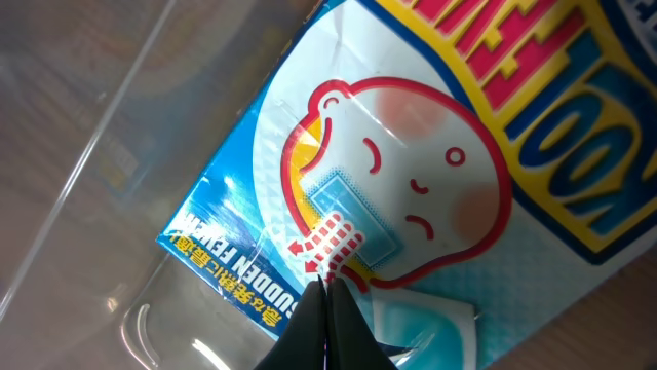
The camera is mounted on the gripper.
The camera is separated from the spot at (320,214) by 95 mm.
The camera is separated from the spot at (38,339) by 185 mm.
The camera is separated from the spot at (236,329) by 152 mm.
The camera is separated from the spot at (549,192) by 81 mm.
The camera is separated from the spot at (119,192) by 153 mm.
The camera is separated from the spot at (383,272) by 96 mm.
